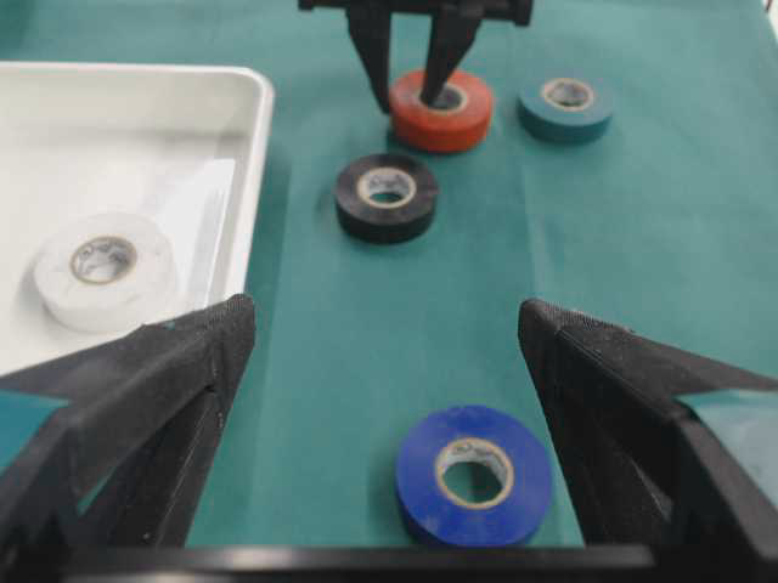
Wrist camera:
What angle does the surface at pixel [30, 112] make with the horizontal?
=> 68 deg
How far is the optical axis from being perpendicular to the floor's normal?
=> 51 deg
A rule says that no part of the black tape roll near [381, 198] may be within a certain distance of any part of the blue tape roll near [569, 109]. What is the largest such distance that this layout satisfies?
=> 0.099 m
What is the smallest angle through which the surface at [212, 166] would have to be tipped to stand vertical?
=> 89 deg
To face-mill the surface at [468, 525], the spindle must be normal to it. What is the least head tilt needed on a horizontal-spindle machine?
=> 89 deg
